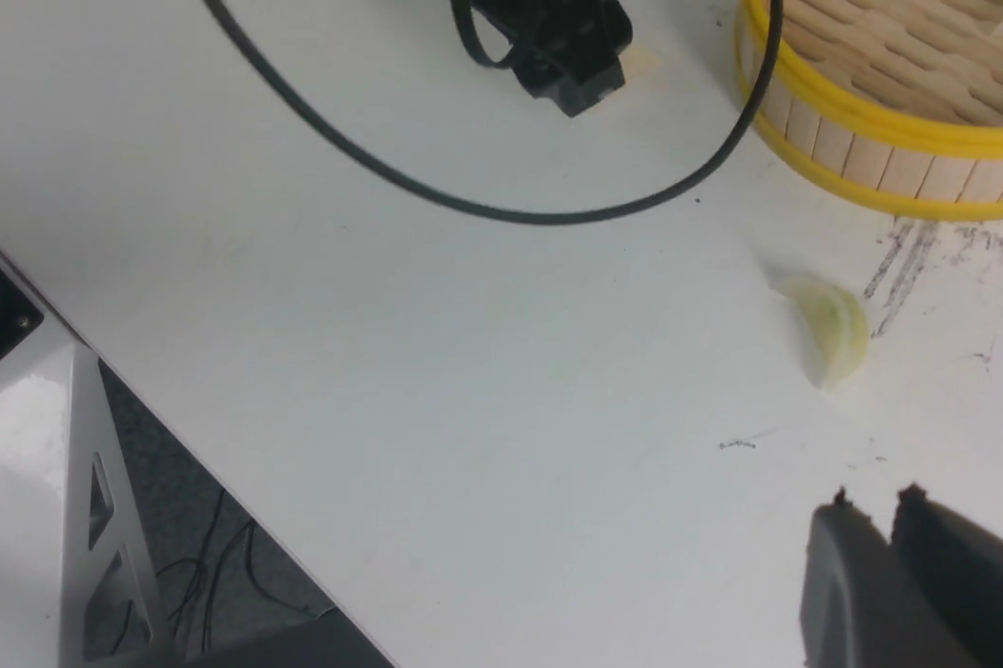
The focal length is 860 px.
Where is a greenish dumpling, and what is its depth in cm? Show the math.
Pixel: (831, 324)
Endpoints: (810, 276), (853, 371)
Apparent span = sqrt((853 - 810)^2 + (371 - 276)^2) = 104 px
True span: about 5.1 cm
Depth = focal length * true span / apparent span = 860 * 5.1 / 104 = 42.2 cm
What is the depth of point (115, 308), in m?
0.506
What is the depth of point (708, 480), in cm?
40.9
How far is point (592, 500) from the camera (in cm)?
41.4
